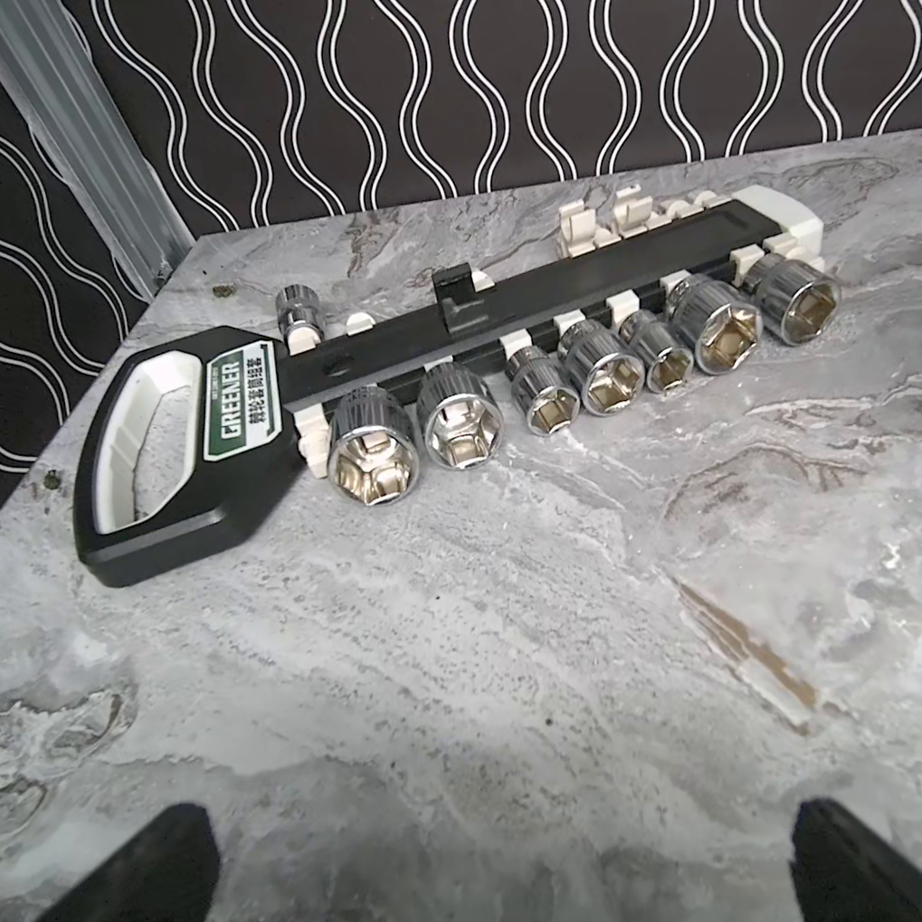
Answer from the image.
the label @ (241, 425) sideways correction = left: 105 millimetres
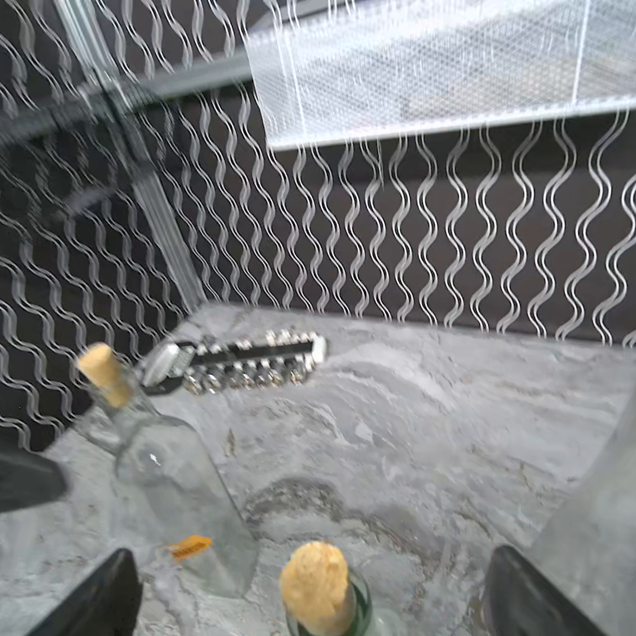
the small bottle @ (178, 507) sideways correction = left: 110 millimetres
